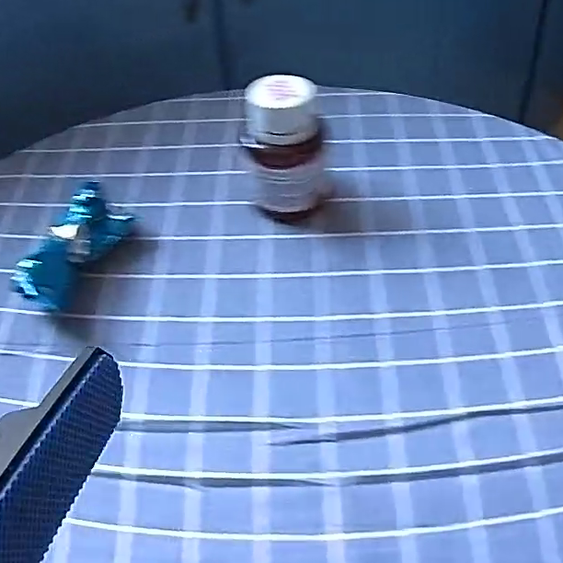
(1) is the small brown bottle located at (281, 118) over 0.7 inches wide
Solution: yep
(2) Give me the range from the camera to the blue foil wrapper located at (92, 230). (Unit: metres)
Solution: 0.266 metres
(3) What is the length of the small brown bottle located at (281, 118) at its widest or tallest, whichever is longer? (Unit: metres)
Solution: 0.077 metres
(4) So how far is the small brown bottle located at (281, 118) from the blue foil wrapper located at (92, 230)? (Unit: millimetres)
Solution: 112 millimetres
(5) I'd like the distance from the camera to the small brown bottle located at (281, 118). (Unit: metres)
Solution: 0.264 metres
